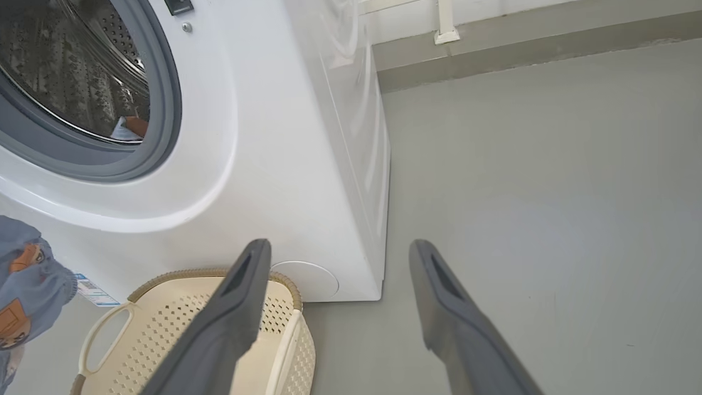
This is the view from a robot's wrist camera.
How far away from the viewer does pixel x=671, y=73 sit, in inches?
29.2 in or so.

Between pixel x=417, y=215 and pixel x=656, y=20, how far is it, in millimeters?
Somewhere around 727 mm.

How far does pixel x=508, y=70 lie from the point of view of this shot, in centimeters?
Depth: 89.0 cm.

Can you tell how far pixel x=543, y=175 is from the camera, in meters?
It's about 0.616 m away.

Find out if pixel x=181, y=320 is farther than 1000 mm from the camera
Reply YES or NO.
NO

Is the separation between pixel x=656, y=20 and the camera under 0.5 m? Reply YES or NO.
NO

